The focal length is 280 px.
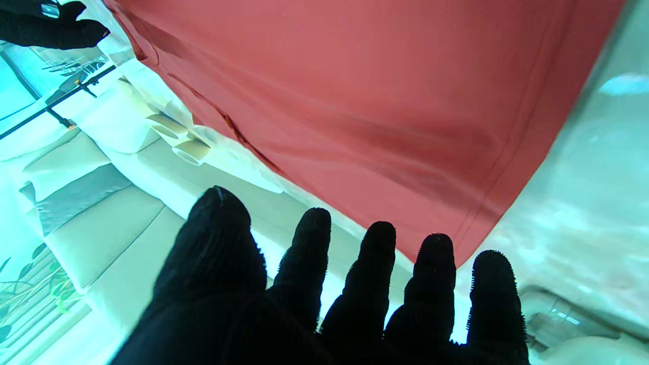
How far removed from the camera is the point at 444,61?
14.3 centimetres

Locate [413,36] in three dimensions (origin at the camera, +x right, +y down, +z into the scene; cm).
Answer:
(4.5, -7.9, 14.4)

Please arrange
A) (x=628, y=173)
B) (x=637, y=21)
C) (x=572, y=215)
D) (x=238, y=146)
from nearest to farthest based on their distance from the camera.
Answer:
1. (x=637, y=21)
2. (x=628, y=173)
3. (x=572, y=215)
4. (x=238, y=146)

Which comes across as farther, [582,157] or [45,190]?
[45,190]

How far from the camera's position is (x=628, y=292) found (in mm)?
175

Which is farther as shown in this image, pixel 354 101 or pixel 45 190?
pixel 45 190

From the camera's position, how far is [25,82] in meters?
1.662

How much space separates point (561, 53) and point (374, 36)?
0.090 m

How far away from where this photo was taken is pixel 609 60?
10.2 centimetres

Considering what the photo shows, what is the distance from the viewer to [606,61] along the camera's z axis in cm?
10.3

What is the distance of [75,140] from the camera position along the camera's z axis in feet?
2.829

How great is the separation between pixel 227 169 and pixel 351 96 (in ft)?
1.708

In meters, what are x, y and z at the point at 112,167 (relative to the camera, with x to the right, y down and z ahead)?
(-0.599, -0.054, 0.760)

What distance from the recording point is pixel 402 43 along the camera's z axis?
0.151 m

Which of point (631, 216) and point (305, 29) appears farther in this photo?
point (305, 29)

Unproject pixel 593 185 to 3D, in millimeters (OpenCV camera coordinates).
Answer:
(136, -1, 140)

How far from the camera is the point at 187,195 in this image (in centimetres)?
62.4

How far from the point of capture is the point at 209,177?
26.57 inches

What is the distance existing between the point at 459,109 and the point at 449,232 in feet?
0.446

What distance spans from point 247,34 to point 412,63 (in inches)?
5.99

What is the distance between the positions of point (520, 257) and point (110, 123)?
1.092 m

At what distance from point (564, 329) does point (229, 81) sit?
41.1 centimetres

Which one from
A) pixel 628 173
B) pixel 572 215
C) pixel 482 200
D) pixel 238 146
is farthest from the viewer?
pixel 238 146
